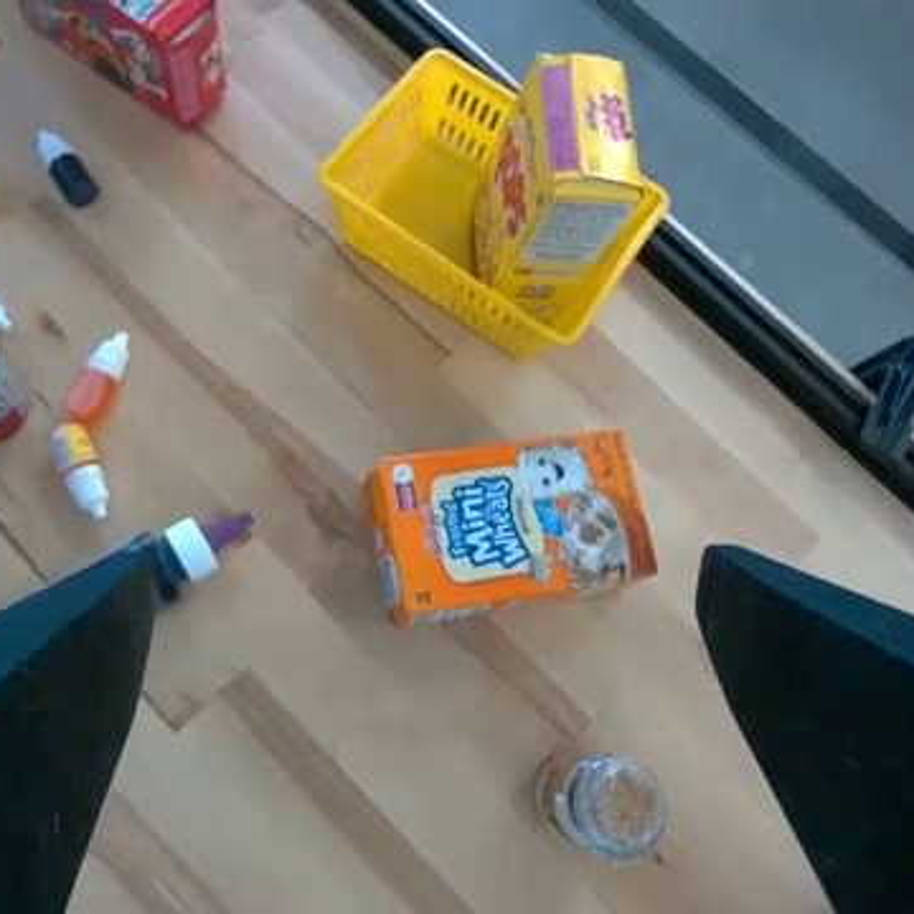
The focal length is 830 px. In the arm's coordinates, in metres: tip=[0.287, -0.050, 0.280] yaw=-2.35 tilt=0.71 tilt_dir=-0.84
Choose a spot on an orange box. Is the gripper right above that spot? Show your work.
Orange box: pixel (511, 529)
Spot straight below the gripper: (355, 704)
Gap right in the image: about 0.069 m
Gap up in the image: about 0.075 m
Image right, in the arm's axes = (cos(yaw), sin(yaw)) = (cos(-2.35), sin(-2.35)) = (-0.703, -0.711)
Image up, in the arm's axes = (-sin(yaw), cos(yaw)) = (0.711, -0.703)
Move = gap right * image right + gap up * image up = 0.069 * (-0.703, -0.711) + 0.075 * (0.711, -0.703) = (0.005, -0.102) m
New position = tip + move = (0.287, -0.050) + (0.005, -0.102) = (0.292, -0.152) m
Length of the move = sqrt(0.005^2 + (-0.102)^2) = 0.102 m
Lined up (within 0.02 m)? 0.102 >= 0.02, so no
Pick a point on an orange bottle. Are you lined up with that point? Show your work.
Orange bottle: pixel (87, 404)
Spot straight below the gripper: (355, 704)
Gap right in the image: about -0.132 m
Gap up in the image: about 0.135 m
Image right, in the arm's axes = (cos(yaw), sin(yaw)) = (cos(-2.35), sin(-2.35)) = (-0.703, -0.711)
Image up, in the arm's axes = (-sin(yaw), cos(yaw)) = (0.711, -0.703)
Move = gap right * image right + gap up * image up = -0.132 * (-0.703, -0.711) + 0.135 * (0.711, -0.703) = (0.189, -0.001) m
New position = tip + move = (0.287, -0.050) + (0.189, -0.001) = (0.476, -0.051) m
Length of the move = sqrt(0.189^2 + (-0.001)^2) = 0.189 m
Lined up (within 0.02 m)? 0.189 >= 0.02, so no
